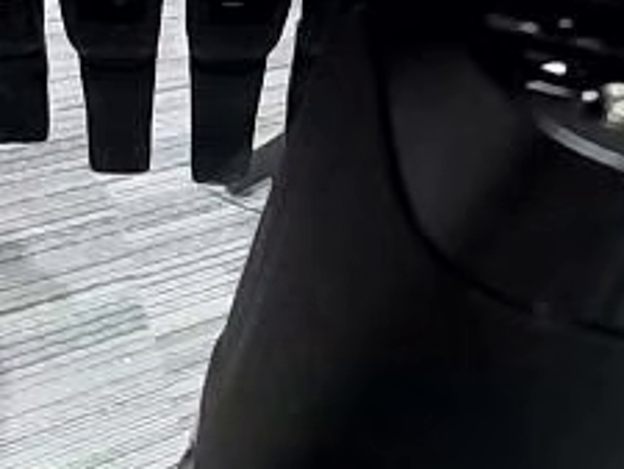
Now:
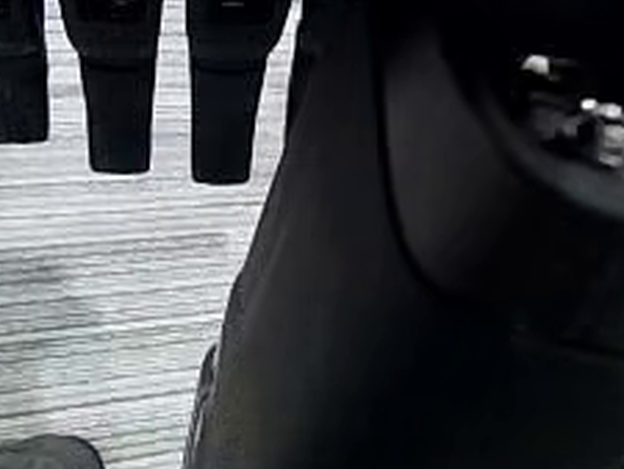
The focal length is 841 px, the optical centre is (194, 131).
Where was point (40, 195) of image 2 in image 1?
out of view
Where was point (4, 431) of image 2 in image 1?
out of view
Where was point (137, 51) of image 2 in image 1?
on the gripper
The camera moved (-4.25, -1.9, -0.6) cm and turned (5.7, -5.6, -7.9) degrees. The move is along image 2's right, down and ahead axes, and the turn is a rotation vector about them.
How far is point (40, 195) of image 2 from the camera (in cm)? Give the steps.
In image 1: out of view, so can't triangulate
Estimated depth ~ 59.8 cm
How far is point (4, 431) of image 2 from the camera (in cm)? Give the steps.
In image 1: out of view, so can't triangulate
Estimated depth ~ 56.5 cm
